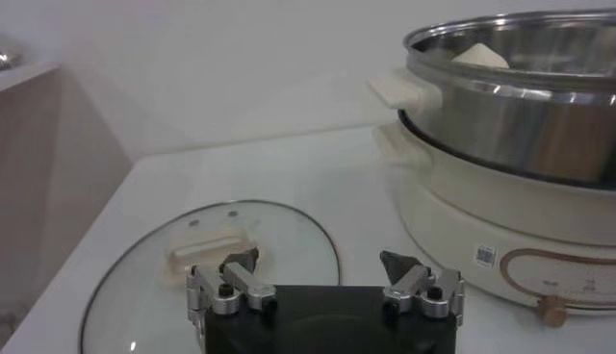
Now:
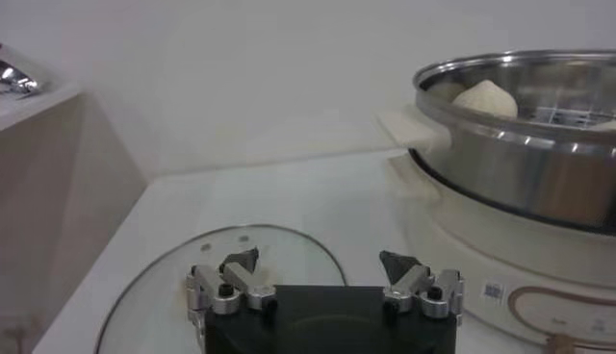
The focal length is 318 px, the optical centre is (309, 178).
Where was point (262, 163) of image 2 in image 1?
[251, 140]
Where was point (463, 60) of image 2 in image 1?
[455, 23]
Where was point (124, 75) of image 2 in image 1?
[102, 49]
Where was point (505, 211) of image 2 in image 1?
[499, 170]
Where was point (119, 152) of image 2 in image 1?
[102, 131]
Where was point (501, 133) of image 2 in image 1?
[497, 87]
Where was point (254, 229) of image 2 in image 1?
[243, 204]
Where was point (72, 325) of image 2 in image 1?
[56, 304]
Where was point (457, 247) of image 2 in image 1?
[450, 213]
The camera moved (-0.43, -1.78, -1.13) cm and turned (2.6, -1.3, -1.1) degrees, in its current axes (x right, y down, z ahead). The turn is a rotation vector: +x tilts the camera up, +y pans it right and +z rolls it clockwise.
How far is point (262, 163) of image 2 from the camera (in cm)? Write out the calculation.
Same point in image 1: (251, 140)
Lens distortion: small
With the camera's turn undone = (251, 140) rotated by (-2.6, 1.3, 1.1) degrees = (259, 154)
Disparity in y = 154 − 163 = -9 px, too small to triangulate
Estimated depth ≈ 66.9 cm
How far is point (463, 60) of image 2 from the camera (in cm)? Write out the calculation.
Same point in image 1: (455, 23)
Lens distortion: small
With the camera's turn undone = (455, 23) rotated by (-2.6, 1.3, 1.1) degrees = (464, 42)
Disparity in y = 42 − 60 = -18 px
Pixels from centre = 42 − 178 = -136 px
Depth = (focal length × move down − pixels from centre × move ahead) ÷ disparity = (318 × (-1.78) − (-136) × (-1.13)) ÷ (-18) = (-566.04 − 153.68) ÷ (-18) = -719.72 ÷ (-18) = 40.0 cm
